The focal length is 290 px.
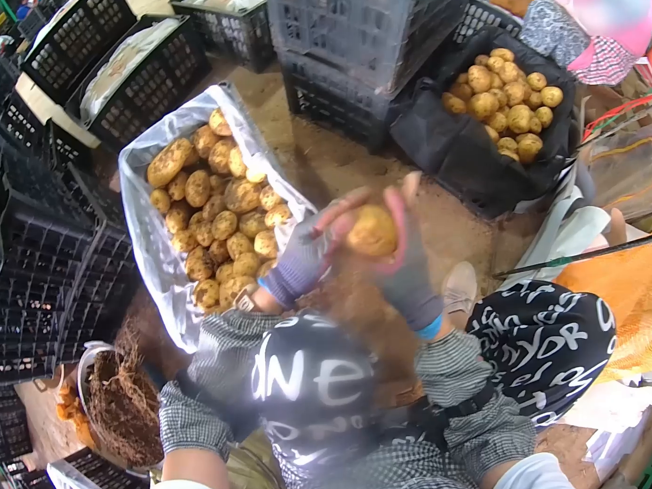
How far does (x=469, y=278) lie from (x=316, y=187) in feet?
1.66

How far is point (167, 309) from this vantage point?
49.4 centimetres

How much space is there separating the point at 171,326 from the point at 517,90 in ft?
3.39

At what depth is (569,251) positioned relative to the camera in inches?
19.44

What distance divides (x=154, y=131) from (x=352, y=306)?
2.201 ft

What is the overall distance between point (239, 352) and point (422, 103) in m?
0.57

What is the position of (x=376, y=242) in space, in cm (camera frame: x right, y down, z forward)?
(5.7, -0.3, 32.6)

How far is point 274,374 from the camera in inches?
9.06

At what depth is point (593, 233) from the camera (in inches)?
18.31

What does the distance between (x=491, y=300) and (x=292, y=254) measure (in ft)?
1.26

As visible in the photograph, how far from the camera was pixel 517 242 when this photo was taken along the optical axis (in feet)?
2.50

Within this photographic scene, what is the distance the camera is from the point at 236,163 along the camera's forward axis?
635 millimetres

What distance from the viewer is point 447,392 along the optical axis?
0.31 metres

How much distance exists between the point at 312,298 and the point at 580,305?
633 millimetres

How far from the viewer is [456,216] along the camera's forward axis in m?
0.80

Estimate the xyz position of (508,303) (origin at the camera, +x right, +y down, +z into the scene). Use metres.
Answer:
(0.306, 0.105, 0.413)

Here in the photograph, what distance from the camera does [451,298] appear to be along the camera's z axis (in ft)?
2.26

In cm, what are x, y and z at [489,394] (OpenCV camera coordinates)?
(21.4, 21.0, 31.1)
